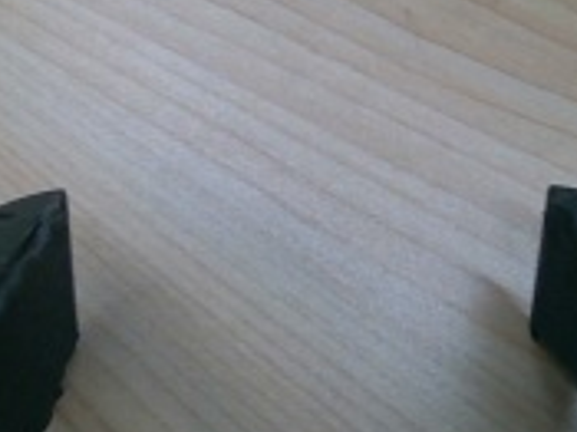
### how far away is the surface at (575, 295) from the camera in this shot
Tell me briefly.
About 3.3in from the camera.

### camera to the surface at (301, 146) distance pls
Answer in a sentence.
That's 4.8in.

### What depth would a depth sensor at the camera report for the surface at (318, 268)? Answer in a sentence.
I'd say 4.4in.

### How far is the surface at (443, 163) from me, looking through this camera? Answer in a sentence.
I'd estimate 4.8in.

### Do you think the surface at (156, 47) or the surface at (397, 380) is closer to the camera? Answer in a sentence.
The surface at (397, 380) is closer.

### Tell me the distance from the viewpoint to the surface at (298, 70). Answer in a sentence.
I'd estimate 5.1in.

